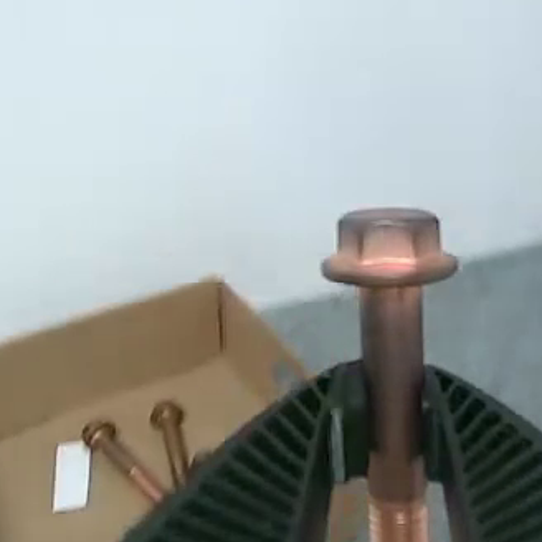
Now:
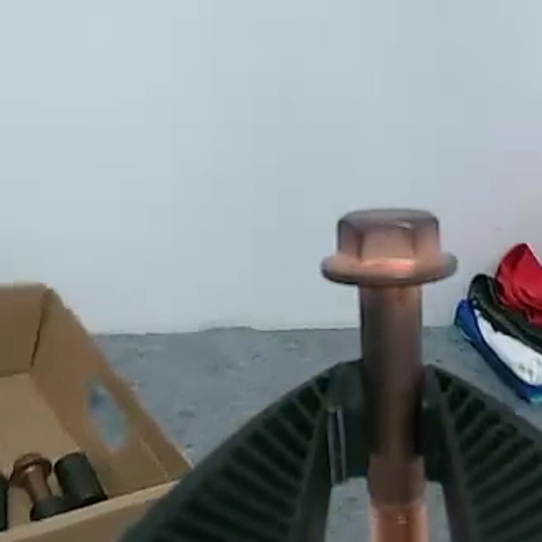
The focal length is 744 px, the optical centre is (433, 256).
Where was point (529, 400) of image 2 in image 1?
out of view
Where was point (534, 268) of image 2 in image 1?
out of view
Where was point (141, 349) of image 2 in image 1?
[312, 314]
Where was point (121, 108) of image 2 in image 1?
[239, 102]
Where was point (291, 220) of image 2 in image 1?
[420, 165]
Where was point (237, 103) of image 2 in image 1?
[341, 67]
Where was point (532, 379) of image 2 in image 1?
out of view
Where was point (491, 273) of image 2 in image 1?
out of view
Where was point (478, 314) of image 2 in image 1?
out of view
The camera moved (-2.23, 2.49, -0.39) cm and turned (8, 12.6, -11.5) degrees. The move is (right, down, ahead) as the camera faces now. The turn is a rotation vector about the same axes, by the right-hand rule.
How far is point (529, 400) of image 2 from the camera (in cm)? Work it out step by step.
Same point in image 1: out of view, so can't triangulate
Depth by eye ≈ 71.6 cm
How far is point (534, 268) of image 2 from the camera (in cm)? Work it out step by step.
Same point in image 1: out of view, so can't triangulate
Depth by eye ≈ 81.0 cm
